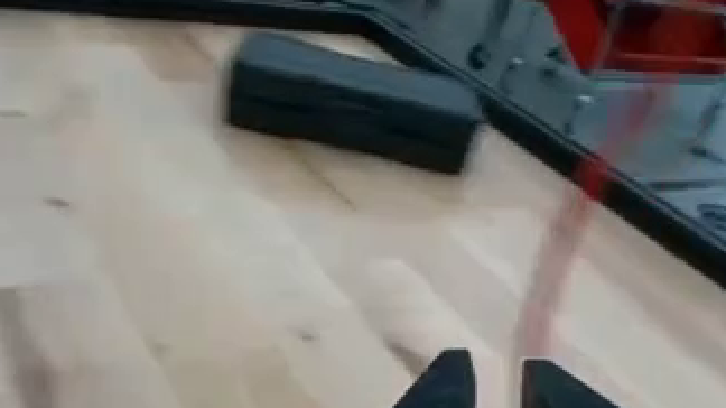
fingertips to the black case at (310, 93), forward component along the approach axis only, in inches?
13.4 in
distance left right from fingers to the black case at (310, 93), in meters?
left by 0.083 m
